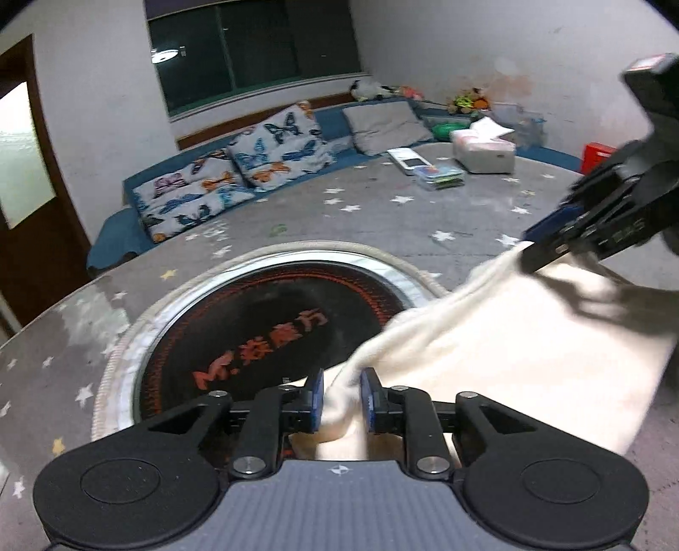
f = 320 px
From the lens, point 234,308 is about 28 centimetres away.
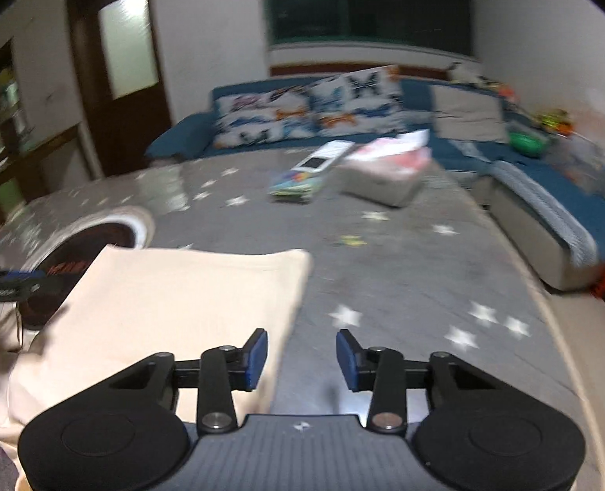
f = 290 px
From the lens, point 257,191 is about 44 centimetres away.
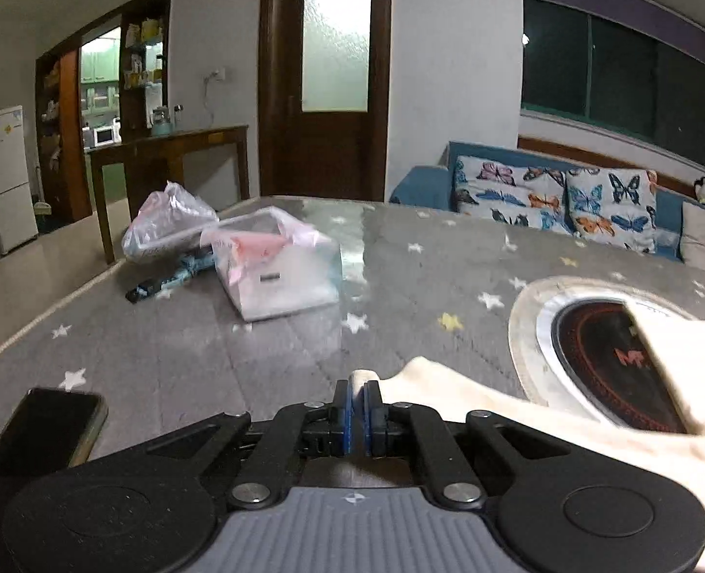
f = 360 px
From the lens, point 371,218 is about 53 centimetres away.
